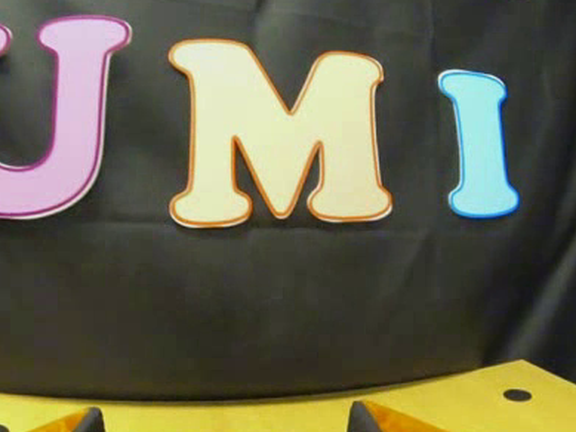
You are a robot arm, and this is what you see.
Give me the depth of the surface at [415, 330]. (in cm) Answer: 80.3
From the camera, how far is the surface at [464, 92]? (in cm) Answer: 79.0
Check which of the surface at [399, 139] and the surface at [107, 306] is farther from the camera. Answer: surface at [399, 139]
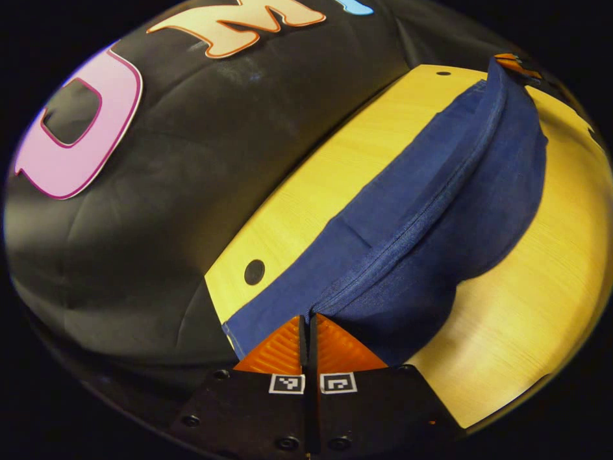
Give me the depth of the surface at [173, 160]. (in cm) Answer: 27.2
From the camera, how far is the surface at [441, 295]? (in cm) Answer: 16.9
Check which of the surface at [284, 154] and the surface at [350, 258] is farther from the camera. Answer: surface at [284, 154]
